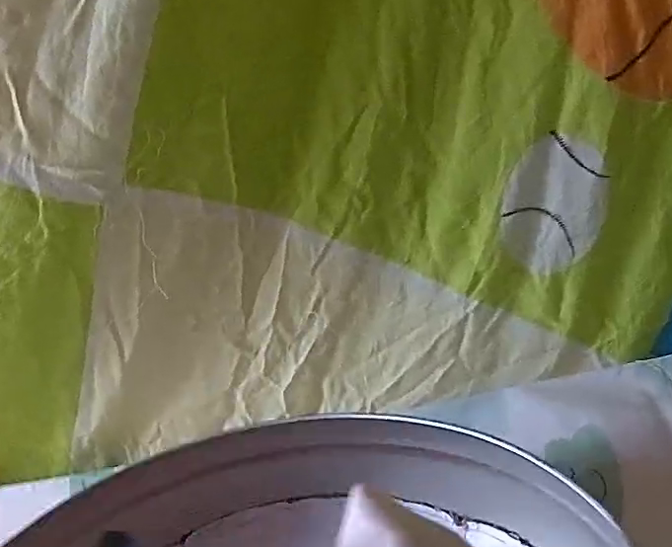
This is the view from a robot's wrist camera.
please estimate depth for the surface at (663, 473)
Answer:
The surface at (663, 473) sits about 0.229 m away.
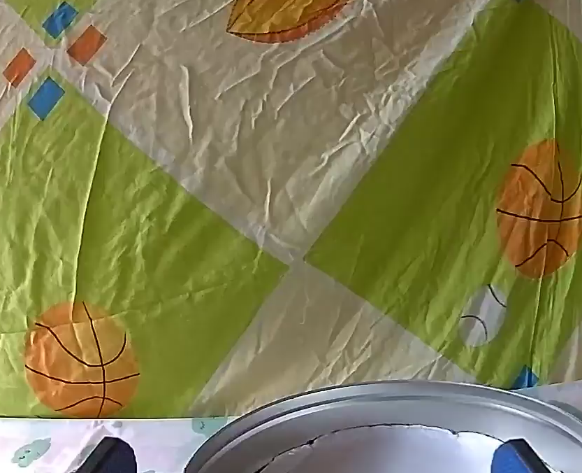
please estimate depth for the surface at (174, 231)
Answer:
The surface at (174, 231) sits about 0.414 m away.
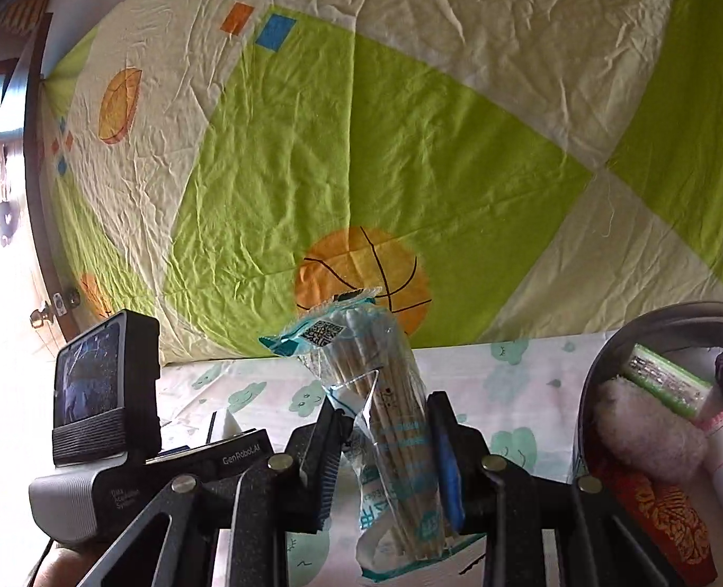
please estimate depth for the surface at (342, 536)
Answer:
The surface at (342, 536) sits about 0.158 m away.
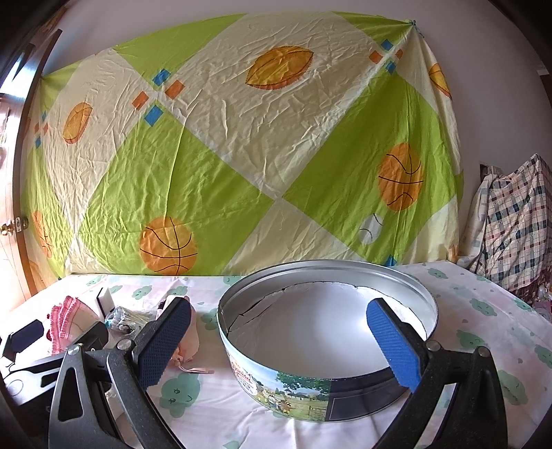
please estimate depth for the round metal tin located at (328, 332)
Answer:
The round metal tin located at (328, 332) sits about 0.263 m away.
